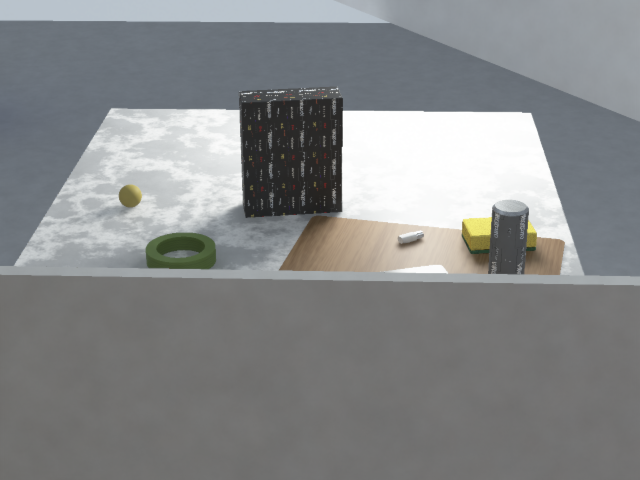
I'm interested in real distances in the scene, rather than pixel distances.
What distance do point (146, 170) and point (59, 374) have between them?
96.9 centimetres

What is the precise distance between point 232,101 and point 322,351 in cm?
400.0

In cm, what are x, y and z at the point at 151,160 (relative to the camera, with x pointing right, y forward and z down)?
(-31.9, 226.9, -15.0)

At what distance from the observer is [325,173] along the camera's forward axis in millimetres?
2013

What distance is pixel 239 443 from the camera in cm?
132.3

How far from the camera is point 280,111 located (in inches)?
77.00

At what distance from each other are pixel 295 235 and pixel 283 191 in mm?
93

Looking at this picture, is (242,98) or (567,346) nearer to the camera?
(567,346)

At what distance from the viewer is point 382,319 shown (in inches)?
49.12

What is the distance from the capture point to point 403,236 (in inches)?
75.86

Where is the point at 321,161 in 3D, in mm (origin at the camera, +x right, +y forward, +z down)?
(2, 2003, -131)

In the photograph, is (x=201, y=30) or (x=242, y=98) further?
(x=201, y=30)

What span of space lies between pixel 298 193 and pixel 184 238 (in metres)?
0.225

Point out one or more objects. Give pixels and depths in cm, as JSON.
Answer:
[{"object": "ball", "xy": [130, 196], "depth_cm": 204.6}, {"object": "can", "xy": [508, 237], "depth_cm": 172.6}]

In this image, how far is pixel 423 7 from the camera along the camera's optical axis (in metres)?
6.034

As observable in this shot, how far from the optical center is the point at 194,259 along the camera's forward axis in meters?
1.833

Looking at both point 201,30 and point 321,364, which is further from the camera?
point 201,30

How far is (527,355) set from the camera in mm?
1258
